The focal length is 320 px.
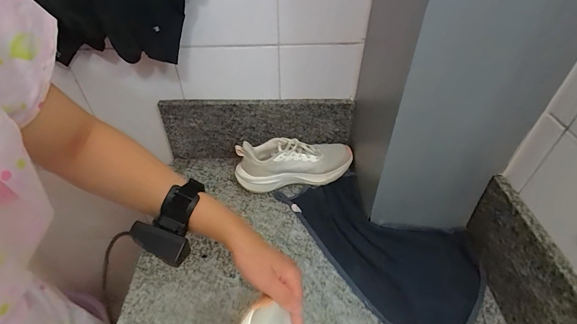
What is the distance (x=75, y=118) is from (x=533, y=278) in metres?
0.615

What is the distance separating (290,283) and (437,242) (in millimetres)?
326

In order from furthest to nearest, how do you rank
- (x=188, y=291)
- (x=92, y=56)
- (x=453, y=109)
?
(x=453, y=109), (x=92, y=56), (x=188, y=291)

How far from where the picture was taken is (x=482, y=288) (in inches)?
20.21

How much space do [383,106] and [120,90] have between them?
0.534m

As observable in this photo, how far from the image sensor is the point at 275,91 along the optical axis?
0.643 m

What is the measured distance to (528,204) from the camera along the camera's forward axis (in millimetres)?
460

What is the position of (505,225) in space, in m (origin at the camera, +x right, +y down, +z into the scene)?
(0.329, 0.097, 0.480)

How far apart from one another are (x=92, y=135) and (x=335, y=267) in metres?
0.415

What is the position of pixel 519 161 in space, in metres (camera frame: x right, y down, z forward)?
(0.349, -0.001, 0.479)

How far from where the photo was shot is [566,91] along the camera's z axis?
1.335 ft

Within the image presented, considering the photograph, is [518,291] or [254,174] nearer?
[518,291]

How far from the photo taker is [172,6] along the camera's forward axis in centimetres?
48.0

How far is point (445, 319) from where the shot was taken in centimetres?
48.1

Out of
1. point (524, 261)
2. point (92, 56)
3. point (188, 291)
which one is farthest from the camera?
point (92, 56)

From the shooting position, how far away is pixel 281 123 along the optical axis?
26.90 inches

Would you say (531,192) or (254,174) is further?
(254,174)

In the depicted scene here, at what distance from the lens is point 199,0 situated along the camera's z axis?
20.70 inches

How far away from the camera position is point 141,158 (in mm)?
380

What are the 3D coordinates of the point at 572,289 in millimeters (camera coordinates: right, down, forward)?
(339, 151, 378)

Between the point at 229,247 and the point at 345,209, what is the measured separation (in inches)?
12.19

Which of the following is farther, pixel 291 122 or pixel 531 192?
pixel 291 122

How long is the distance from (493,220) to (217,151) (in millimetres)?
551
